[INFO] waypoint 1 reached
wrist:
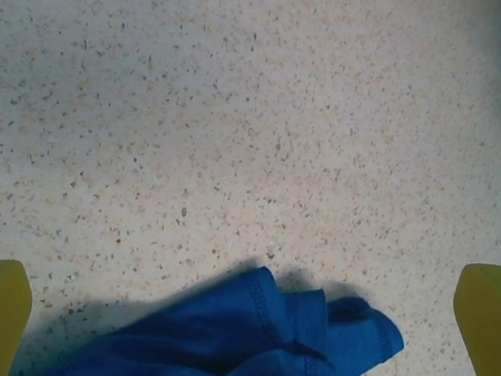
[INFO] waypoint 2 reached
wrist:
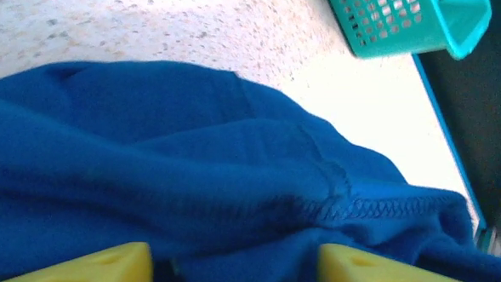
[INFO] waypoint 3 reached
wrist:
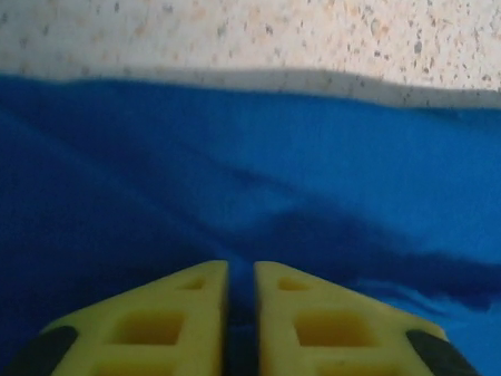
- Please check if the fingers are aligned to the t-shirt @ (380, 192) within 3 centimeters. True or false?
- false
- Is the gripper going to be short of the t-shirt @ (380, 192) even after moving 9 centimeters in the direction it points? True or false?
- false
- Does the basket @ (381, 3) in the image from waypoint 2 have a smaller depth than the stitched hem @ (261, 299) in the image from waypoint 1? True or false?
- false
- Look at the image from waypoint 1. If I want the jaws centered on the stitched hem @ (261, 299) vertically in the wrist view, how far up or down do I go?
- 12.6 centimeters down
